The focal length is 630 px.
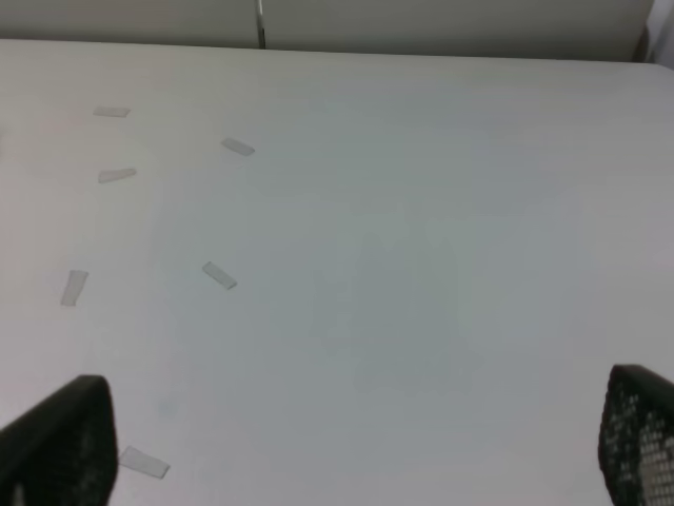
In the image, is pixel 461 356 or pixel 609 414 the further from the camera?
pixel 461 356

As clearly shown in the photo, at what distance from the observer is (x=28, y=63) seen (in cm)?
65.8

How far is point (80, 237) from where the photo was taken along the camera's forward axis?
1.574 feet

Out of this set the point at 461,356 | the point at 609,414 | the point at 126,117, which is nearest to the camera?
the point at 609,414

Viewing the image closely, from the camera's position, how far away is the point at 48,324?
1.411 feet

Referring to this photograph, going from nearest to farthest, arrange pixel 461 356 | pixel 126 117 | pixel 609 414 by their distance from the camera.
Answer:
pixel 609 414 → pixel 461 356 → pixel 126 117

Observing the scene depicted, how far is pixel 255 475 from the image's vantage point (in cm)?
36.2

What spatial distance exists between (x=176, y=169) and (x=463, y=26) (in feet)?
1.17

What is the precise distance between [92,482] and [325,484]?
0.889ft

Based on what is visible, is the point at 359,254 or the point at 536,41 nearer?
the point at 359,254

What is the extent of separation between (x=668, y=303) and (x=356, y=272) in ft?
0.73

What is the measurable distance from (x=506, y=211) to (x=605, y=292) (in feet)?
0.33

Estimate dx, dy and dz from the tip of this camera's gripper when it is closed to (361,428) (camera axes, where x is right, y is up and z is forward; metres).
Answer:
(0.012, -0.073, 0.266)

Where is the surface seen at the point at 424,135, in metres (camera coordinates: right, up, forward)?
(0.083, 0.111, 0.584)

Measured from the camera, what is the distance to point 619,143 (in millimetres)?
577

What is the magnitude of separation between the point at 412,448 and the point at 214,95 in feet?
1.32

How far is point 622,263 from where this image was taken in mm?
480

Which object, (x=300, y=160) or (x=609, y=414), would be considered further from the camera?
(x=300, y=160)

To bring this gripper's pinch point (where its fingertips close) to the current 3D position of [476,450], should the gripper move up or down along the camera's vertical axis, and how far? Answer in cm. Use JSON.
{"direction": "down", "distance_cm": 8.4}

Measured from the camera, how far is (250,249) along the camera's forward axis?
47.2 cm

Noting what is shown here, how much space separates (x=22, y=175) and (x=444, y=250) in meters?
0.35

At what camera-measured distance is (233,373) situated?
0.40 metres

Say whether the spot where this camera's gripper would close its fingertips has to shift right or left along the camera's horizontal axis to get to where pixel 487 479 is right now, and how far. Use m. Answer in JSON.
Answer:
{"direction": "right", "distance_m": 0.083}

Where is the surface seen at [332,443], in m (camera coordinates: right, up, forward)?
(-0.001, -0.111, 0.378)

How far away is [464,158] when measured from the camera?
56.1 cm

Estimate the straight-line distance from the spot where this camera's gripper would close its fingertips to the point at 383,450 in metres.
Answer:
0.27

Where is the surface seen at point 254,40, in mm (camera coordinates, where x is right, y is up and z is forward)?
(-89, 239, 708)
